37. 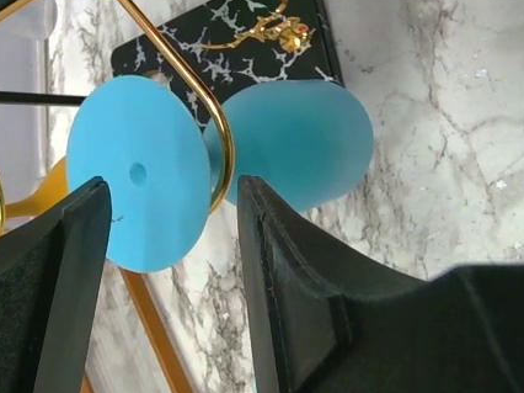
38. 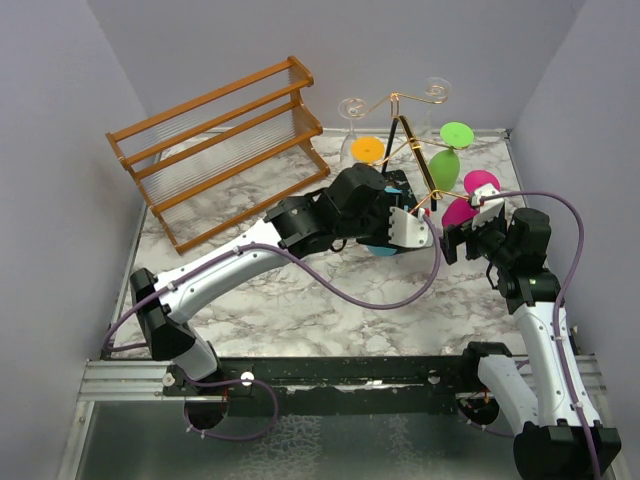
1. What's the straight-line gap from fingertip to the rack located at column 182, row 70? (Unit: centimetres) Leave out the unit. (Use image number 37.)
4.5
